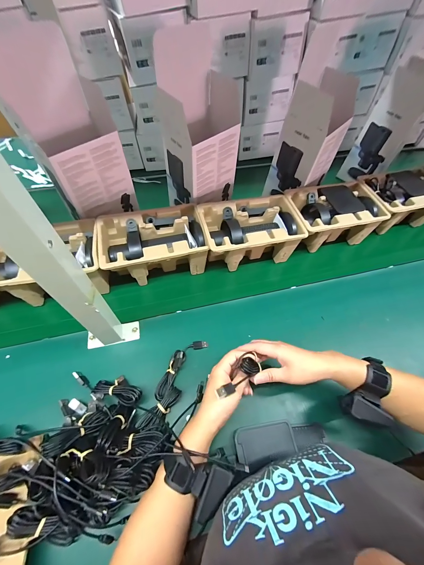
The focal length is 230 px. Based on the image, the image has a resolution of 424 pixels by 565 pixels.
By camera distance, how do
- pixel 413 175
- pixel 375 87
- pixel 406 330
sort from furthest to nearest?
pixel 375 87, pixel 413 175, pixel 406 330

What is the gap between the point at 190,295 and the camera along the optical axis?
60.7 centimetres

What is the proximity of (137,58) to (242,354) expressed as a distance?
27.60 inches

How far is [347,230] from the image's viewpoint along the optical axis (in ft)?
2.11

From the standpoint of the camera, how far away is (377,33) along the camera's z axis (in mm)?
653

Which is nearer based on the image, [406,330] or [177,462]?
[177,462]

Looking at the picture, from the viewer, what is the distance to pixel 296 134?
55.4cm

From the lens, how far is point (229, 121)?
1.772ft

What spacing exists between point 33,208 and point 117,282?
1.118 feet

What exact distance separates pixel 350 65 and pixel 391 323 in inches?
29.53

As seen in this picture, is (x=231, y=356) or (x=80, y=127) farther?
(x=80, y=127)

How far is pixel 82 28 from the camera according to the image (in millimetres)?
509

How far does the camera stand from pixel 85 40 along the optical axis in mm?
524

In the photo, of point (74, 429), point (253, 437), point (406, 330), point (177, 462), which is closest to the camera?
point (177, 462)

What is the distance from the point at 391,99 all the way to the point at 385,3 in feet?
0.81

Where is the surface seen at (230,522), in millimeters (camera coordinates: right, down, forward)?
(19, 251, 244)

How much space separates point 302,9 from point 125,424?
38.96 inches

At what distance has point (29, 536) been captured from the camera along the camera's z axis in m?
0.30

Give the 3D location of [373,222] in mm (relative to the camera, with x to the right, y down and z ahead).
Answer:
(398, -147, 575)

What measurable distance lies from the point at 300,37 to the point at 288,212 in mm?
471

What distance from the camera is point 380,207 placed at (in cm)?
58.1

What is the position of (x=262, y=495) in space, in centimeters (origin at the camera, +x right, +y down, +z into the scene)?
(5.6, 23.4, 25.6)
